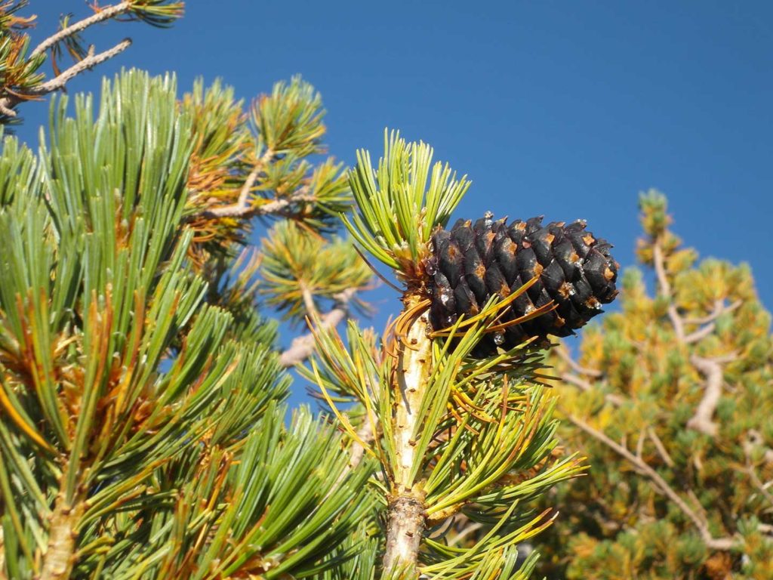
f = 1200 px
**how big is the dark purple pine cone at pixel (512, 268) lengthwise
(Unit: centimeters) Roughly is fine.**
around 8 centimeters

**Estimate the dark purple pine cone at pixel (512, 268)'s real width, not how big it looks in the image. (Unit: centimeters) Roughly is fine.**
around 6 centimeters

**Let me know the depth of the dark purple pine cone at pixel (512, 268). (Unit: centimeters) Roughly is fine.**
around 54 centimeters

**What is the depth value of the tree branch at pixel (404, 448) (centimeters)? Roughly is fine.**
around 54 centimeters

